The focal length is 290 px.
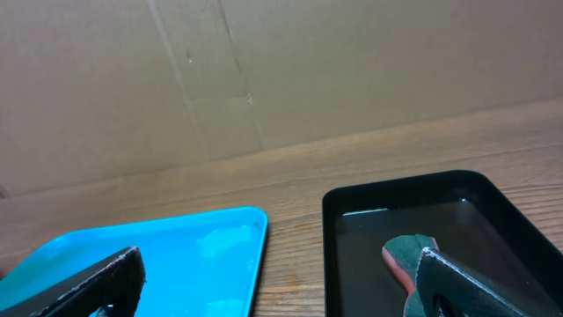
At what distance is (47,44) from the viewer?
0.615 metres

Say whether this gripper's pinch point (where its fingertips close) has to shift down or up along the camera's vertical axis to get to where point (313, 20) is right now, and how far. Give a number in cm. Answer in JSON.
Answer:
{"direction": "up", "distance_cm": 28.7}

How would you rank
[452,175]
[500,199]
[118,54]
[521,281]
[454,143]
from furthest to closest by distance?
[118,54], [454,143], [452,175], [500,199], [521,281]

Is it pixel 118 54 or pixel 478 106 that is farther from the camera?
pixel 118 54

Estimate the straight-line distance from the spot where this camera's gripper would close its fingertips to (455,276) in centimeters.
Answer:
5.1

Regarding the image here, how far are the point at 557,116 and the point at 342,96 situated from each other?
35.5cm

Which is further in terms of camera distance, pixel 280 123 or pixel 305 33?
pixel 280 123

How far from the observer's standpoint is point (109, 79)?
633 millimetres

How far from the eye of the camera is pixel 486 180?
0.311 meters

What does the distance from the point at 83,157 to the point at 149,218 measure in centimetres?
37.7

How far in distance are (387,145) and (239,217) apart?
11.82 inches

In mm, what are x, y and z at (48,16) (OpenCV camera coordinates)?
(-477, -292, 587)

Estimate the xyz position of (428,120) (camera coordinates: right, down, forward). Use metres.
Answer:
(0.306, -0.076, 0.579)

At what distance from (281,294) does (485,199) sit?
0.818 ft

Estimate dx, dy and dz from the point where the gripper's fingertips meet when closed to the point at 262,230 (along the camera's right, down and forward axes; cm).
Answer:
(-2.2, 6.3, 28.7)

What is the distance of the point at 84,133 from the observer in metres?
0.708

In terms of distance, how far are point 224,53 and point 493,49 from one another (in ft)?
1.645

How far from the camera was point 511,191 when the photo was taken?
0.347 m

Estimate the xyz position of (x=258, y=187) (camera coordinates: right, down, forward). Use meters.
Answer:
(-0.037, 0.054, 0.514)

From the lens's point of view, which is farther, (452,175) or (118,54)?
(118,54)

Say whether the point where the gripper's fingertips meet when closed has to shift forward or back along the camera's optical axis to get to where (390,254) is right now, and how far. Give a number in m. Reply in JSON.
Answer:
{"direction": "forward", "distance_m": 0.188}

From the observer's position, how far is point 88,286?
0.225 feet

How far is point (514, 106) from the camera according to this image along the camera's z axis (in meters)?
0.539

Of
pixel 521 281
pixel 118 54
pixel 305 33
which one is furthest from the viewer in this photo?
pixel 118 54

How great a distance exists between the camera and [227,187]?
544 millimetres

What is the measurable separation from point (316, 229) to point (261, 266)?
0.281 ft

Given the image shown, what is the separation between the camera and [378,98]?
22.64 inches
